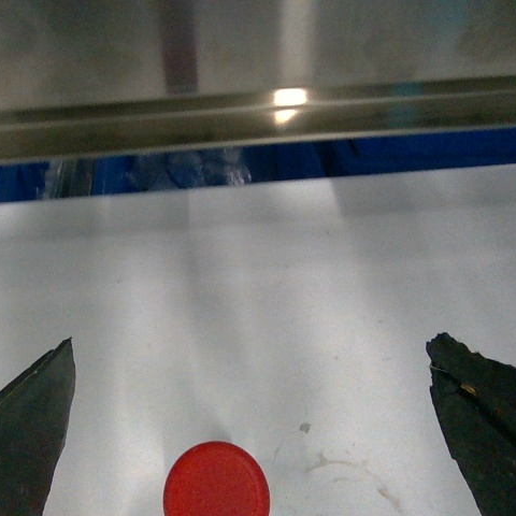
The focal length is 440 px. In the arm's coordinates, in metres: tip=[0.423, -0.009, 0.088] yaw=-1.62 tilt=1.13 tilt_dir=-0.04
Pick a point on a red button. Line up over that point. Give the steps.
Red button: at (215, 478)
Spot straight below the gripper: (238, 441)
Gap right in the picture ≈ -0.009 m
Gap up in the picture ≈ -0.012 m
Picture right, in the arm's axes = (cos(yaw), sin(yaw)) = (cos(-1.62), sin(-1.62)) = (-0.049, -0.999)
Picture up, in the arm's axes = (-sin(yaw), cos(yaw)) = (0.999, -0.049)
Move = gap right * picture right + gap up * picture up = -0.009 * (-0.049, -0.999) + (-0.012) * (0.999, -0.049) = (-0.012, 0.010) m
Goal = tip + move = (0.423, -0.009) + (-0.012, 0.010) = (0.411, 0.001) m
Length of the move = sqrt((-0.012)^2 + 0.010^2) = 0.016 m
Lined up before moving (within 0.02 m)? 0.016 < 0.02, so yes
